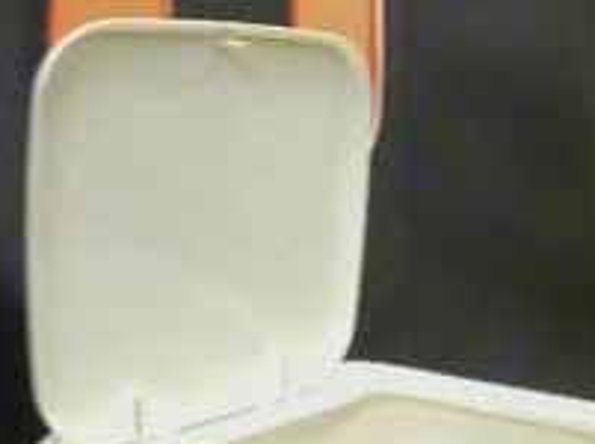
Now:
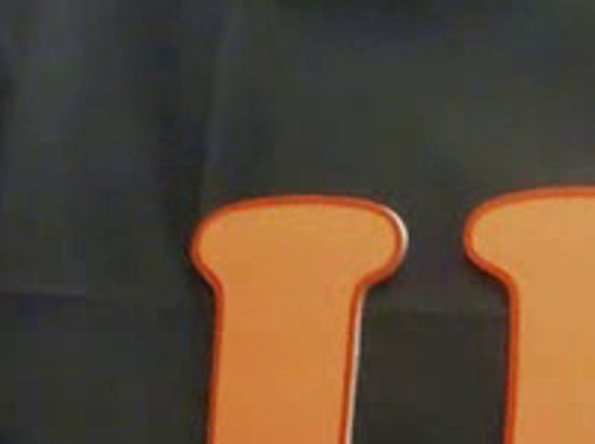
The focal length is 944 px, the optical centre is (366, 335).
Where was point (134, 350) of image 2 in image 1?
out of view
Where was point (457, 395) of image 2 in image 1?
hidden
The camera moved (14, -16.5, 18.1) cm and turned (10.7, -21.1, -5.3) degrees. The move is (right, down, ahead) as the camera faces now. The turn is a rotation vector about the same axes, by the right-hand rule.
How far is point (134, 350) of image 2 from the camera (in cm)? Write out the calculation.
Match in image 1: out of view, so can't triangulate
Estimated depth: about 66.2 cm
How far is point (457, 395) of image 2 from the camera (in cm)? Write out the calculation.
Match in image 1: hidden, so can't triangulate
Estimated depth: about 55.1 cm
